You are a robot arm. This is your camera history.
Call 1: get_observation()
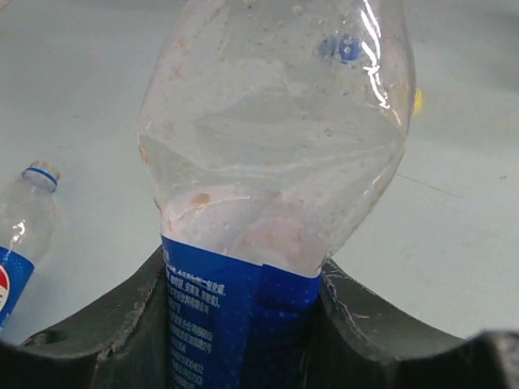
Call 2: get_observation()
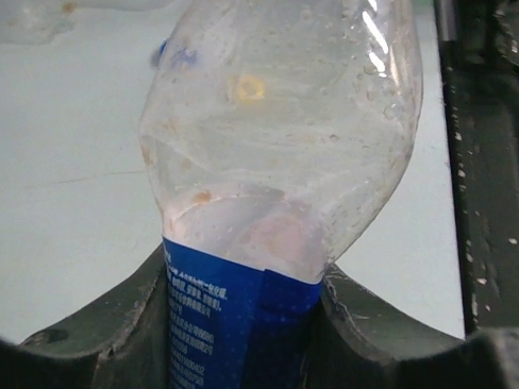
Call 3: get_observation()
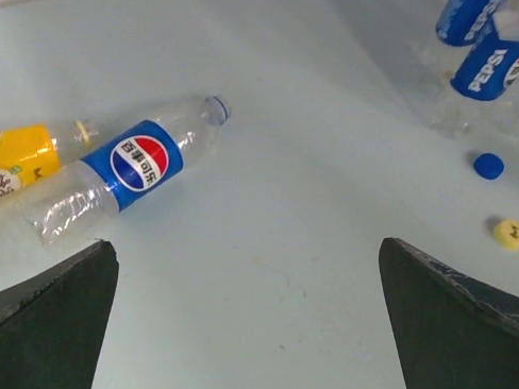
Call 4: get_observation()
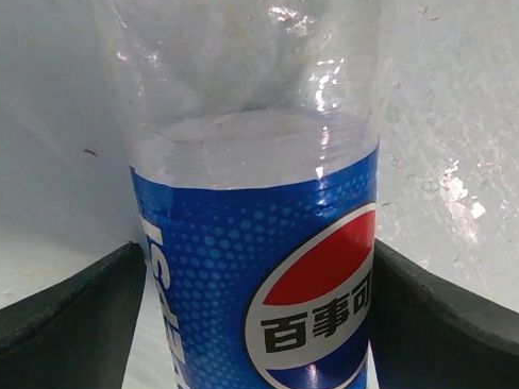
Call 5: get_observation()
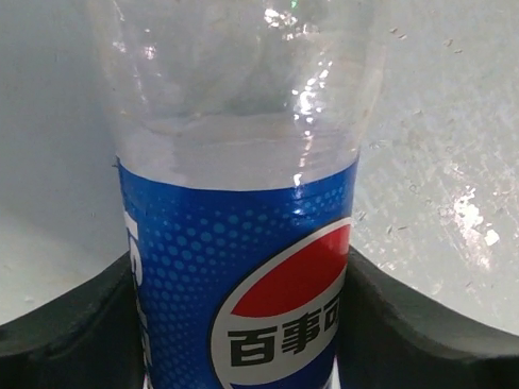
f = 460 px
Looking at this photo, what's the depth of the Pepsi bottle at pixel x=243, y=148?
The camera is 9.1 centimetres from the Pepsi bottle at pixel x=243, y=148.

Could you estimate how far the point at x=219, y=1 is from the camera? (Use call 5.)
I'd estimate 11.0 centimetres.

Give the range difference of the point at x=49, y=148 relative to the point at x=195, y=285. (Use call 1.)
About 35.1 centimetres.

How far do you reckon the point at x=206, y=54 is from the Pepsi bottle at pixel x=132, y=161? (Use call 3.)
The distance is about 21.9 centimetres.

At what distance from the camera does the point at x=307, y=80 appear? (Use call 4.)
Approximately 12.4 centimetres.

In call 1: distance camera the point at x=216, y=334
9.9 centimetres.

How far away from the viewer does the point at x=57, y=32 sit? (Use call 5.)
Approximately 11.6 centimetres.

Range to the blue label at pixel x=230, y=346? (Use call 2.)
Looks like 9.8 centimetres.

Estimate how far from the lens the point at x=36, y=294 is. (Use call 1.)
Close to 36.8 centimetres.

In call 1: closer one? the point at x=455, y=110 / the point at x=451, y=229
The point at x=451, y=229 is closer to the camera.

